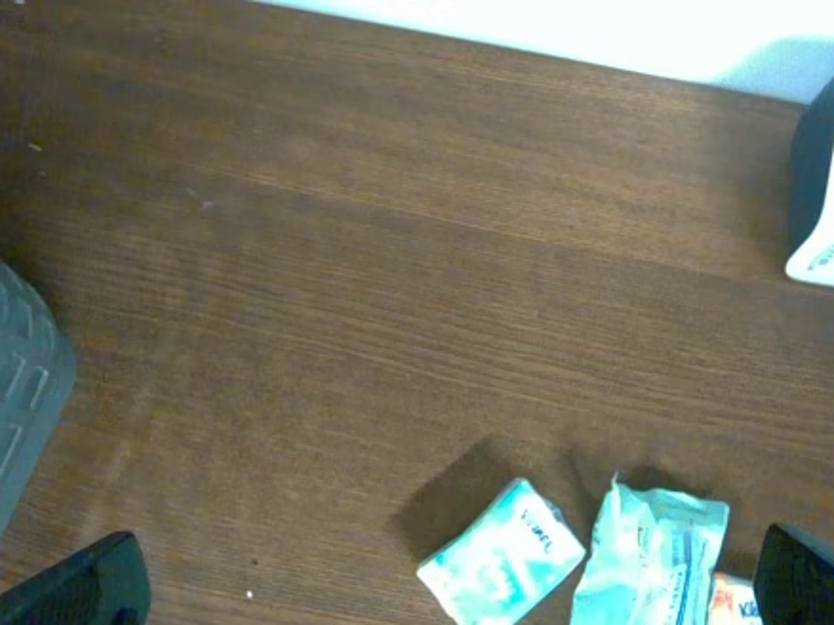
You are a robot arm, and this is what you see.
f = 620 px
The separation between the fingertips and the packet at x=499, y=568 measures twenty-four centimetres.
